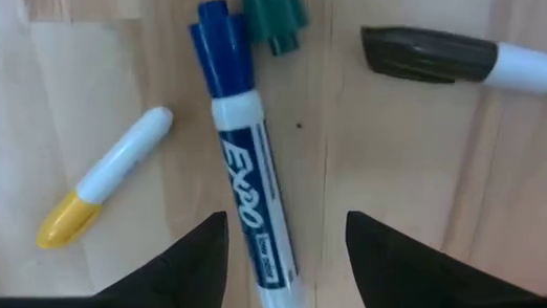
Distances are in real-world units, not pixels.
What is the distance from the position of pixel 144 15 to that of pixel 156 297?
9.7 centimetres

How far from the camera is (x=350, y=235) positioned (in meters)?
0.103

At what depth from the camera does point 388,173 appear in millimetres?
126

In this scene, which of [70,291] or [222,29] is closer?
[222,29]

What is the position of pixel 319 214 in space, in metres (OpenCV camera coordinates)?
(0.018, 0.024, 0.134)

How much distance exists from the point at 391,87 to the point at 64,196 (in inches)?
5.51

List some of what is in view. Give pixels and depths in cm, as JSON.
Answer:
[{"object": "yellow-capped marker", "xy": [107, 178], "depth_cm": 12.9}, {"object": "blue-capped marker", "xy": [248, 183], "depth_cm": 11.2}]

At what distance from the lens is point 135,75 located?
0.122 metres

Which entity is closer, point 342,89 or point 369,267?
point 369,267

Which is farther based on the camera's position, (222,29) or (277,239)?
(277,239)

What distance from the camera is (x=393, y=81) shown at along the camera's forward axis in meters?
0.115

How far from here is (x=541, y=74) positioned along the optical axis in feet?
0.339

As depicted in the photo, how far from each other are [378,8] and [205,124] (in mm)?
70

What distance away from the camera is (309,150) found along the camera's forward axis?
12.6 centimetres

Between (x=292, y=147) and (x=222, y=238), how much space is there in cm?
4.9

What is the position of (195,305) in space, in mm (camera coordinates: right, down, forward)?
(-16, 30, 66)

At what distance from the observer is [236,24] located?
0.329 ft

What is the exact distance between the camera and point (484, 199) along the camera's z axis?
126 mm
